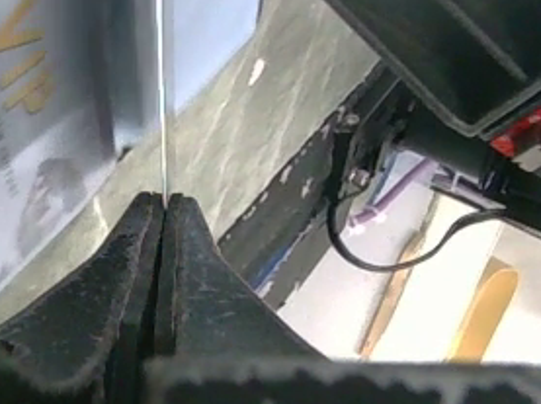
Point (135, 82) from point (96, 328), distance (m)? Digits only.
0.105
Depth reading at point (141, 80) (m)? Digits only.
0.179
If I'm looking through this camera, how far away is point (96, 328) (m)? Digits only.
0.082
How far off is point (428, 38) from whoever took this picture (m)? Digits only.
0.199
